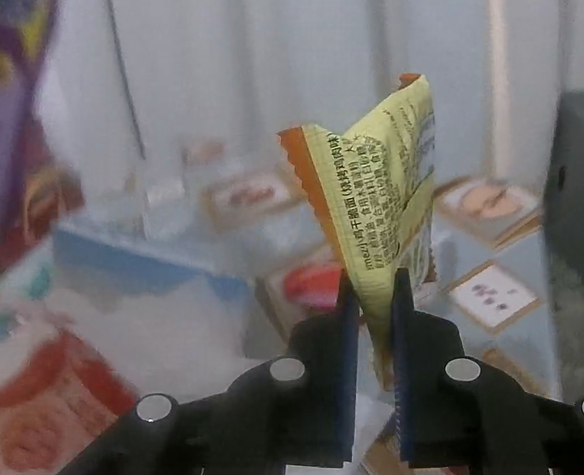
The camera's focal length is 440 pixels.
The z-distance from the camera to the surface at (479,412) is 6.4 centimetres.
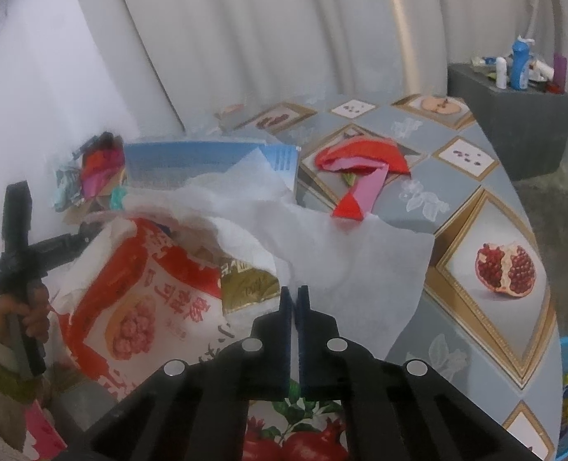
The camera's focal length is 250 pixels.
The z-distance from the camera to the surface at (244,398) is 5.8 centimetres.
